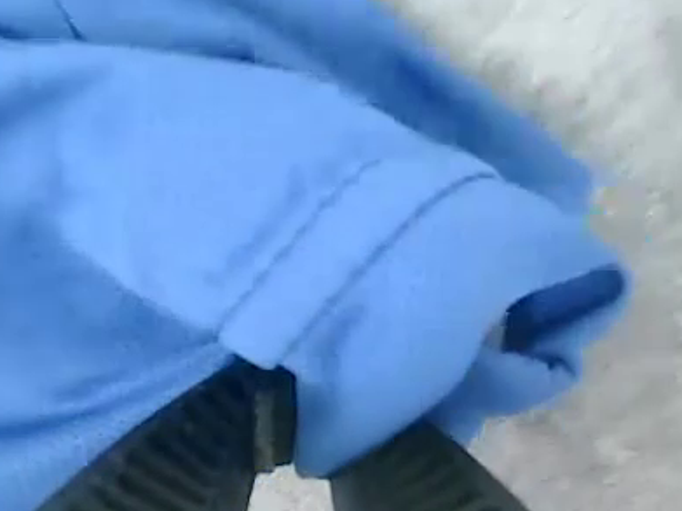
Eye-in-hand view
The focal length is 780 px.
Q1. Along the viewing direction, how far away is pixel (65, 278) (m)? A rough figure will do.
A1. 0.13

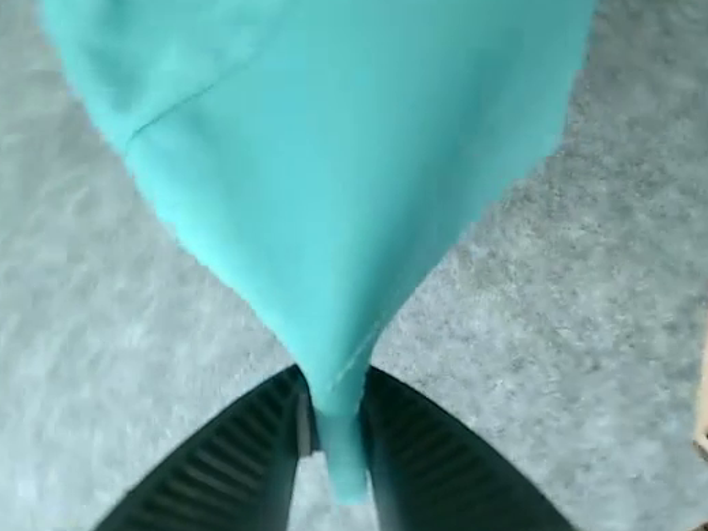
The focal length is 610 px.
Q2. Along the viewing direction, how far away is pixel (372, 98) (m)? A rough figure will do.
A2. 0.13

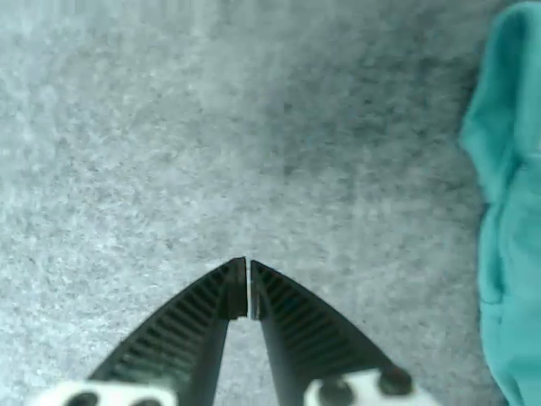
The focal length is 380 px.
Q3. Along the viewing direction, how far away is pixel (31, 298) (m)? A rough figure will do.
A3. 0.19

